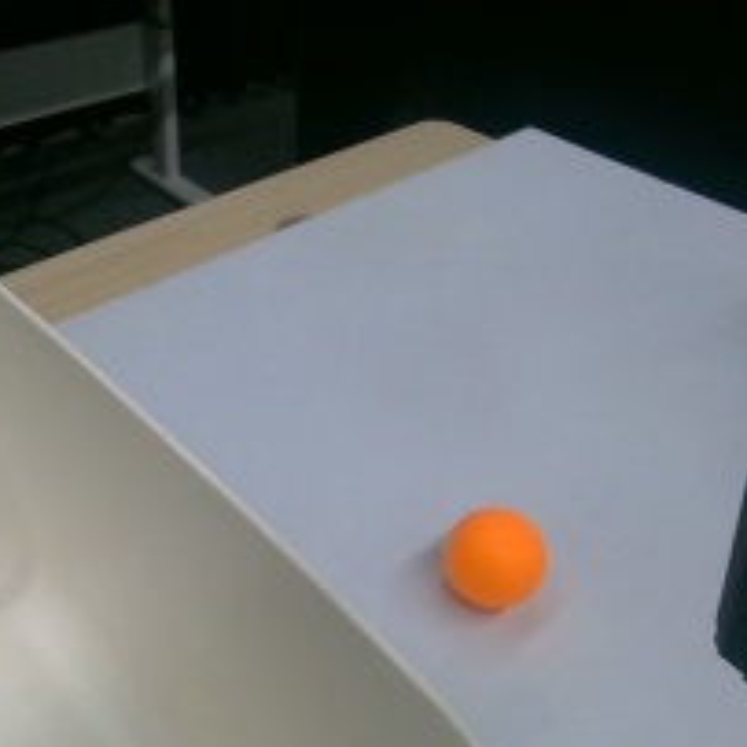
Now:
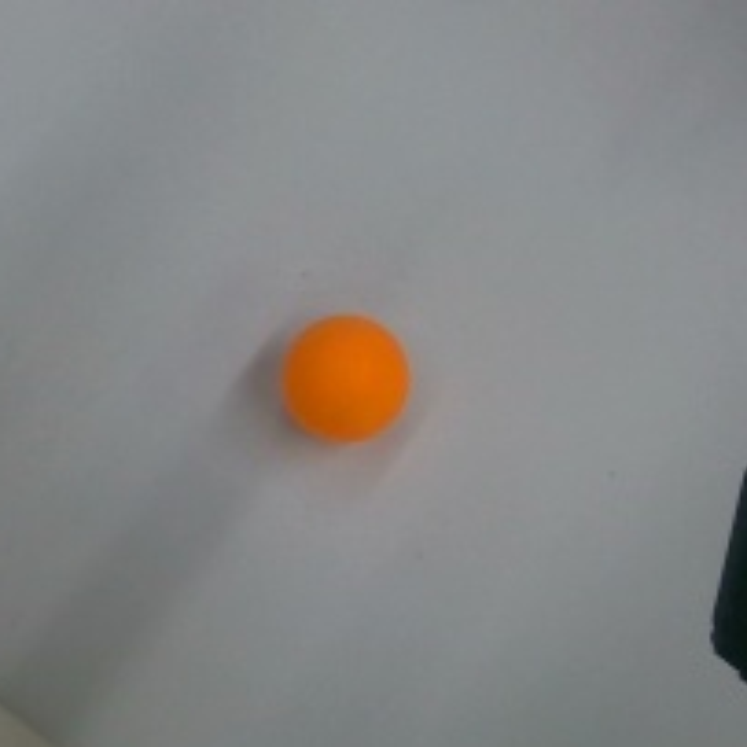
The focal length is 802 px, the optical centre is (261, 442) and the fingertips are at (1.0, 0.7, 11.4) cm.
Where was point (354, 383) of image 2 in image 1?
[499, 553]
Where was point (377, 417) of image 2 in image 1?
[519, 584]
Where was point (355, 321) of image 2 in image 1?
[504, 513]
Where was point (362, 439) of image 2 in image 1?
[508, 608]
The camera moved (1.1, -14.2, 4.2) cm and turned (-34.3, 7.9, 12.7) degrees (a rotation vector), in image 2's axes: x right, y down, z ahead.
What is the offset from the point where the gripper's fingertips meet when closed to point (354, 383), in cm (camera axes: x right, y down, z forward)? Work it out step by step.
In image 1: (499, 553)
Lens distortion: small
Without the rotation = (499, 553) rotated by (34.3, -7.9, -12.7) degrees = (364, 1)
Shift in y = 1 - 383 = -382 px
Pixels from centre = 1 - 442 = -441 px
Depth = (focal length * move down - pixels from centre * move ahead) / shift = (802 * (-14.2) - (-441) * 4.2) / (-382) = (-11388.4 - (-1852.2)) / (-382) = -9536.2 / (-382) = 25.0 cm
Right of the camera = (x - centre x) * depth / focal length = (354 - 261) * 25.0 / 802 = 2.9 cm
Down from the camera = (y - centre y) * depth / focal length = (383 - 442) * 25.0 / 802 = -1.8 cm
Offset = (right, down, depth) - fingertips = (2.9, -1.8, 25.0) - (1.0, 0.7, 11.4) = (1.9, -2.5, 13.6) cm
Between the fingers? no
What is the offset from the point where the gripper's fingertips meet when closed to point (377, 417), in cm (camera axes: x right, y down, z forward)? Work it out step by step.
In image 1: (519, 584)
Lens distortion: small
Without the rotation = (519, 584) rotated by (34.3, -7.9, -12.7) degrees = (388, 33)
Shift in y = 33 - 417 = -384 px
Pixels from centre = 33 - 442 = -409 px
Depth = (focal length * move down - pixels from centre * move ahead) / shift = (802 * (-14.2) - (-409) * 4.2) / (-384) = (-11388.4 - (-1717.8)) / (-384) = -9670.6 / (-384) = 25.2 cm
Right of the camera = (x - centre x) * depth / focal length = (377 - 261) * 25.2 / 802 = 3.6 cm
Down from the camera = (y - centre y) * depth / focal length = (417 - 442) * 25.2 / 802 = -0.8 cm
Offset = (right, down, depth) - fingertips = (3.6, -0.8, 25.2) - (1.0, 0.7, 11.4) = (2.6, -1.5, 13.8) cm
Between the fingers? no
